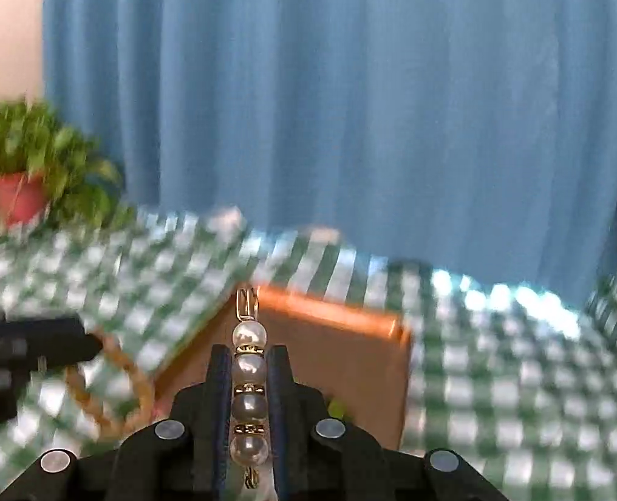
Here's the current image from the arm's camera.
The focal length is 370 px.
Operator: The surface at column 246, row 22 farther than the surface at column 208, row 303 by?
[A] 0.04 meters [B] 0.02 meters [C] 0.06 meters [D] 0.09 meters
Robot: D
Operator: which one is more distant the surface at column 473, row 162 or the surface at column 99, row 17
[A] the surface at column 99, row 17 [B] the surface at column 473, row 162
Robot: A
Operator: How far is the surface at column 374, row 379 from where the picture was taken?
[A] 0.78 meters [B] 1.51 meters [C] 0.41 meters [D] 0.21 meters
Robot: C
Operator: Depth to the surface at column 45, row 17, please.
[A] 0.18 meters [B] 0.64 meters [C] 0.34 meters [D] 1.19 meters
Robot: B
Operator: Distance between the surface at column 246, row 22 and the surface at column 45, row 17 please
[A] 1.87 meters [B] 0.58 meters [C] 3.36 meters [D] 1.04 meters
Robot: B
